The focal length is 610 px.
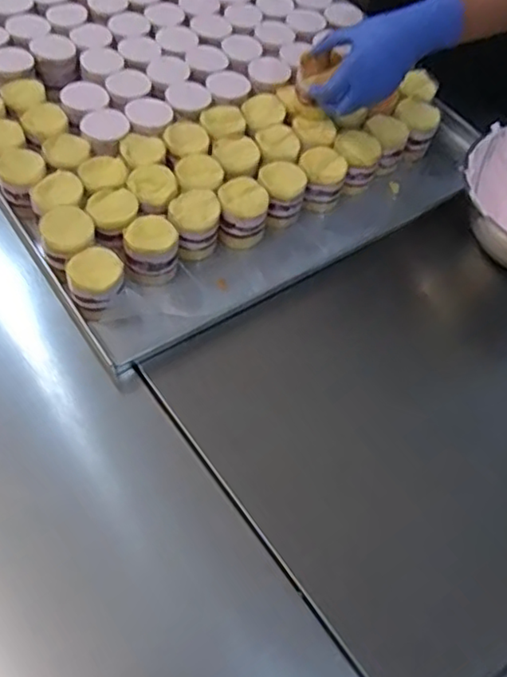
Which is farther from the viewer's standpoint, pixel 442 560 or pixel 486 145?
pixel 486 145

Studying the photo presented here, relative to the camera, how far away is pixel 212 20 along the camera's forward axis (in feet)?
2.90

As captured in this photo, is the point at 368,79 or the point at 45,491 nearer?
the point at 45,491

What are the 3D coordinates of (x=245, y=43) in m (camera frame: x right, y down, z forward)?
(-0.012, -0.412, 0.865)

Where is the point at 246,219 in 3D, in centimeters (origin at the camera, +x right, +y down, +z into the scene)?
(-0.9, -13.5, 70.1)

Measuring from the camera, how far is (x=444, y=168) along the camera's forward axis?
0.85m

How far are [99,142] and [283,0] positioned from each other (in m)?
0.40

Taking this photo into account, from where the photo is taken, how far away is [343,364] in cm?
74.4

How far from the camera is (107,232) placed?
25.93 inches

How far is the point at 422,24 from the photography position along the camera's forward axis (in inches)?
27.22

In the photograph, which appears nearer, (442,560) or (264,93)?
(442,560)

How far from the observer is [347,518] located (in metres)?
0.71

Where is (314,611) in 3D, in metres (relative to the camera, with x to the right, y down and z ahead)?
(0.052, 0.236, 0.532)

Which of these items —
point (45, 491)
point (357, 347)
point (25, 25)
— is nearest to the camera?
point (45, 491)

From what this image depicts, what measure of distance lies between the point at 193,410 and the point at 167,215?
0.715ft

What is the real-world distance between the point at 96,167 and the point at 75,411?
0.29 metres

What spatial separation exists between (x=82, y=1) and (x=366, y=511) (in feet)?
2.61

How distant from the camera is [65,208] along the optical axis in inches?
25.34

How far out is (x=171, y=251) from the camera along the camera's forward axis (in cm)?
65.3

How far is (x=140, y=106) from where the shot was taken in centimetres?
77.1

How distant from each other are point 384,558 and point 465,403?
20.1 centimetres

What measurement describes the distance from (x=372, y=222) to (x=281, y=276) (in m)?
0.17

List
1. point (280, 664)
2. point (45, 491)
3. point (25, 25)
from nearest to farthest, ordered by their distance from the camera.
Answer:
point (280, 664) < point (45, 491) < point (25, 25)
